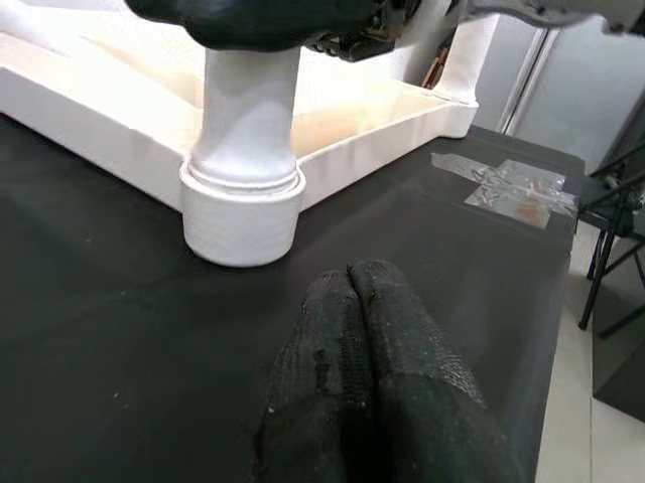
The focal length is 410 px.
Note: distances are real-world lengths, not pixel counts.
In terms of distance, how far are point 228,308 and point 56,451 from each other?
73 millimetres

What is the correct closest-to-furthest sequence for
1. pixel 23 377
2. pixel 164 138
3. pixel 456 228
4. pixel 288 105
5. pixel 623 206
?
pixel 23 377 < pixel 288 105 < pixel 164 138 < pixel 456 228 < pixel 623 206

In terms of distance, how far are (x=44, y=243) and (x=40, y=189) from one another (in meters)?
0.05

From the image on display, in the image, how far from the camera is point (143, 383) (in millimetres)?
137

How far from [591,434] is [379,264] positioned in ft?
3.44

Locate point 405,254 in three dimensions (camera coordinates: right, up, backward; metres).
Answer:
(0.045, -0.006, -0.237)

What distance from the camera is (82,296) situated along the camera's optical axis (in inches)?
6.50

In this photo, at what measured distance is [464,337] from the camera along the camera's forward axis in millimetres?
184

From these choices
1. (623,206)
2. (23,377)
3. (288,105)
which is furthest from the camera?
(623,206)

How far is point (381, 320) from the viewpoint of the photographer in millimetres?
69

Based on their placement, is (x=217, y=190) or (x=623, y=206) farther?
(x=623, y=206)

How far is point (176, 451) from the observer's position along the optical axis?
4.73 inches

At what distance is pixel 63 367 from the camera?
0.14 metres

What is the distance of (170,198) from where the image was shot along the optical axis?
21.5cm

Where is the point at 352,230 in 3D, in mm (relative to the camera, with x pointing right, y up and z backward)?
(16, 7, -248)

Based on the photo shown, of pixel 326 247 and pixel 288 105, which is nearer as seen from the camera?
pixel 288 105

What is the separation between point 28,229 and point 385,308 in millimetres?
197

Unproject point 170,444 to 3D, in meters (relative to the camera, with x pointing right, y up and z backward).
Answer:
(-0.046, -0.060, -0.122)

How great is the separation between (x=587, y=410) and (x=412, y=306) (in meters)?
1.10

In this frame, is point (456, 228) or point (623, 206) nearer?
point (456, 228)

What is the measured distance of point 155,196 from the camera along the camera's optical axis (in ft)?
0.73

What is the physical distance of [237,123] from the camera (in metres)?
0.16

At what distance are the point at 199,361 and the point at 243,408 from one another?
25 millimetres
